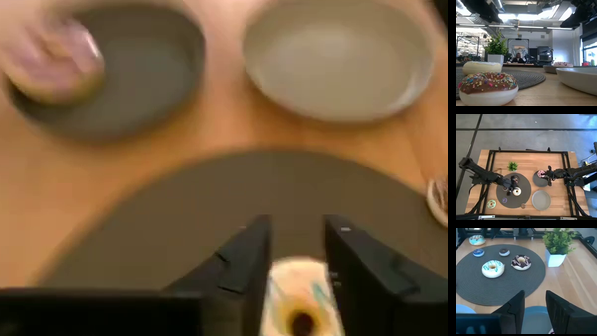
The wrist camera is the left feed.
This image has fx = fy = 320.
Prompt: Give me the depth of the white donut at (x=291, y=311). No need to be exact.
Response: 8 inches

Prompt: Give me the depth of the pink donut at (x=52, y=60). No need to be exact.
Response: 12 inches

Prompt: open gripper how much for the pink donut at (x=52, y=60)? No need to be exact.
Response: 3 inches

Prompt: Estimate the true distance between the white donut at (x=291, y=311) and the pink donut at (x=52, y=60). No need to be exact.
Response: 12 inches

